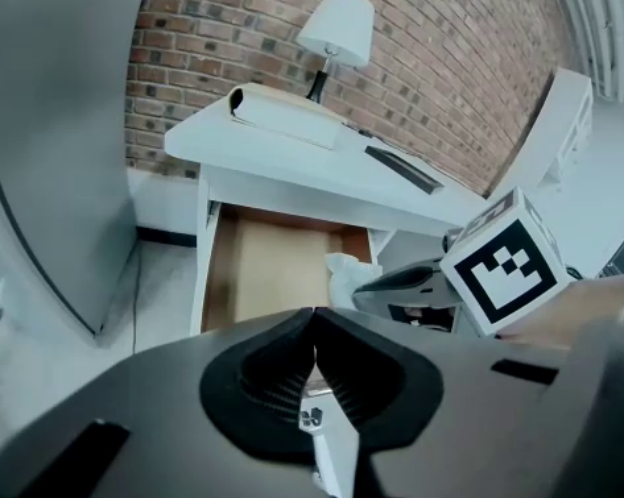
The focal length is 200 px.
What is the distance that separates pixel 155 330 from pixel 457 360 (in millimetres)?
875

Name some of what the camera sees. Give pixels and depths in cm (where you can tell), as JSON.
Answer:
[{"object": "drawer", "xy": [259, 264], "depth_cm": 38.0}, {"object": "lamp", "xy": [333, 21]}]

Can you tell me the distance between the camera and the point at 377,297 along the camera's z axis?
201 millimetres

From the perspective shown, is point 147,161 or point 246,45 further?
point 147,161

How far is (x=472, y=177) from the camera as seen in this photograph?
1.102 metres

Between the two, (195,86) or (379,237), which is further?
(195,86)

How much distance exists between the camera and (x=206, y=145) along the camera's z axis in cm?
14.3

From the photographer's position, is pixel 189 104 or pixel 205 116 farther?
pixel 189 104

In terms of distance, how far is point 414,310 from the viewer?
0.569ft

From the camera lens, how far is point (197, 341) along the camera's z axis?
0.234 ft

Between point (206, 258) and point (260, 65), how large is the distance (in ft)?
2.112

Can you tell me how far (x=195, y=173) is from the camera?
69.6 centimetres

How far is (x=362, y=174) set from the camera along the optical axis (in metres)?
0.236

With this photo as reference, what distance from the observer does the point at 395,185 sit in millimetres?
261

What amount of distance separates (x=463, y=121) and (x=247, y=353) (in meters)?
1.297

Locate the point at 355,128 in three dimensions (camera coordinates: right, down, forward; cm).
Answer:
(18.2, -49.0, 71.2)

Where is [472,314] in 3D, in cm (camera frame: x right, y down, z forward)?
(10.6, 4.7, 11.2)

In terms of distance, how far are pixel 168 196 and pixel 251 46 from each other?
66.5 centimetres
